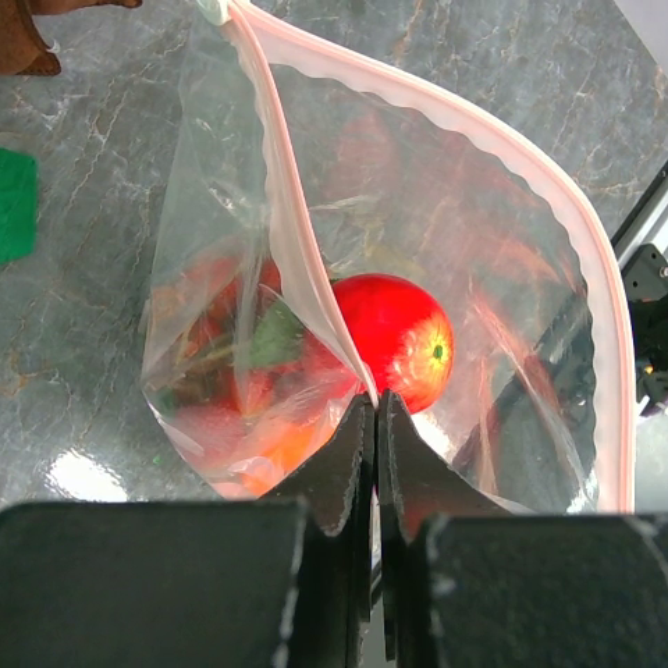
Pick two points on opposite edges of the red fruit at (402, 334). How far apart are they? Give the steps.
True size: about 7.2 cm
Edges: (373, 275), (435, 399)
Size in pixels = sqrt((435 - 373)^2 + (399 - 275)^2) = 139 px
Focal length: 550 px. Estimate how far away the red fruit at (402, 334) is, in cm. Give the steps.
Depth = focal length * true size / size in pixels = 550 * 7.2 / 139 = 28.5 cm
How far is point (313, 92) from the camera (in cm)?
42.8
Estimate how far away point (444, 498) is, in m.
0.08
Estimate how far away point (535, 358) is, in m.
0.52
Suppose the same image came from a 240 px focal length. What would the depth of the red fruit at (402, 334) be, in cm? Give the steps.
Depth = focal length * true size / size in pixels = 240 * 7.2 / 139 = 12.4 cm
